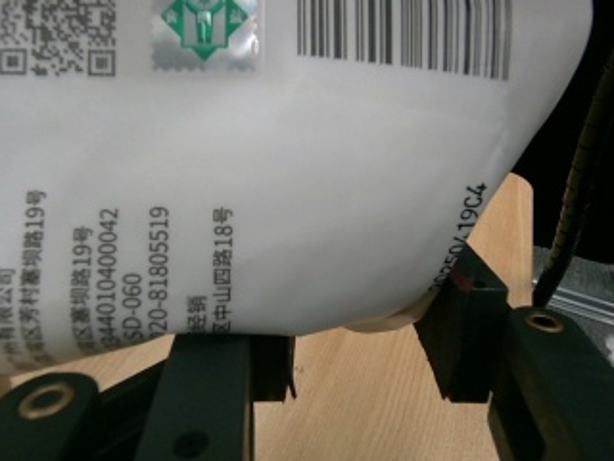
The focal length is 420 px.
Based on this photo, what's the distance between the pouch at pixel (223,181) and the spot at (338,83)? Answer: 2.2 centimeters
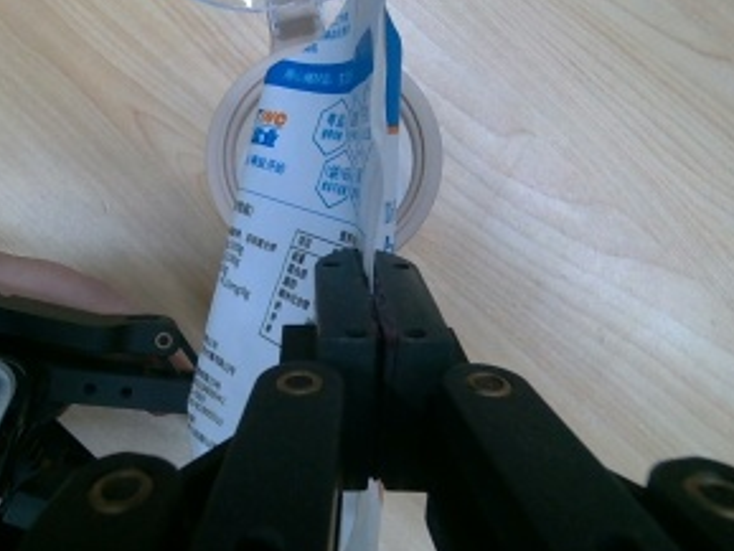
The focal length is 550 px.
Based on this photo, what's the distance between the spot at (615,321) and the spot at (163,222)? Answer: 23.1 centimeters
